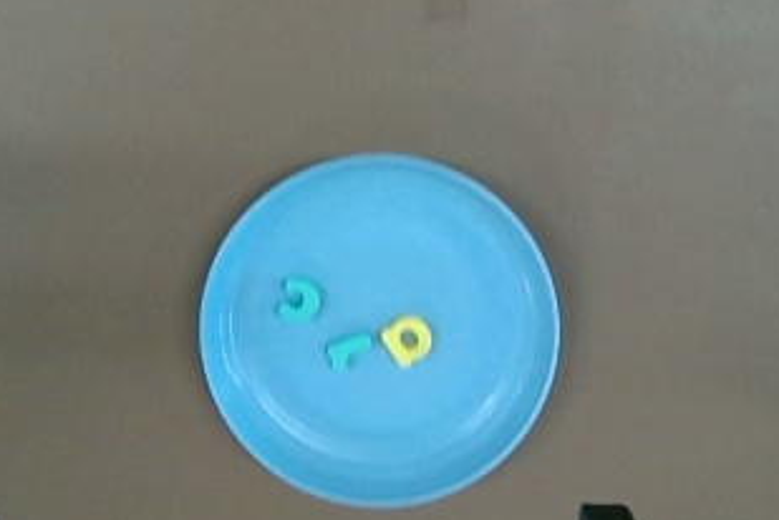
Q: will need to grip the blue plate at (381, 301), how wide is it
Measure in centimeters. Just the number.
A: 19.8
Q: Estimate the camera's range to the blue plate at (381, 301). Measure in centimeters. Just the number.
A: 55.8
